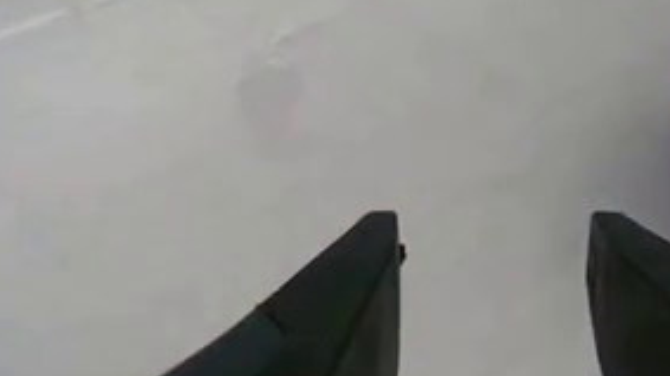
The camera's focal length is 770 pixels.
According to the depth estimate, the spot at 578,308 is 9 in from the camera.
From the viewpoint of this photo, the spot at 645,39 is 13 in away.
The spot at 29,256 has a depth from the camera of 9 in.
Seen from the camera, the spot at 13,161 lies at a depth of 10 in.
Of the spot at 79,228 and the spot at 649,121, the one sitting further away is the spot at 649,121.
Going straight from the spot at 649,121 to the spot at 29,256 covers 9 in.
